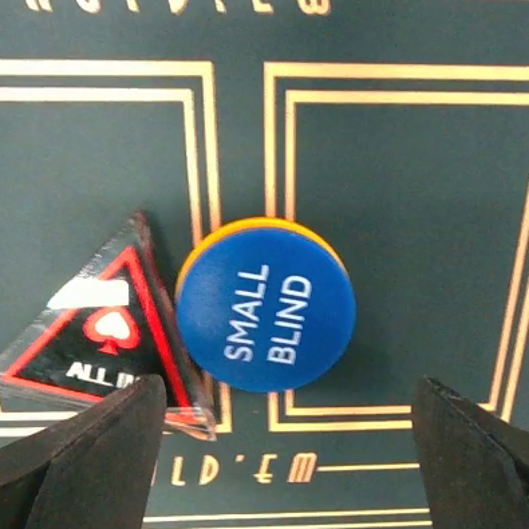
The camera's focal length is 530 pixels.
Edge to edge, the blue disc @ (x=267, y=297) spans 5 cm.
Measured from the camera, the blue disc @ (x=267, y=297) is 14 cm away.
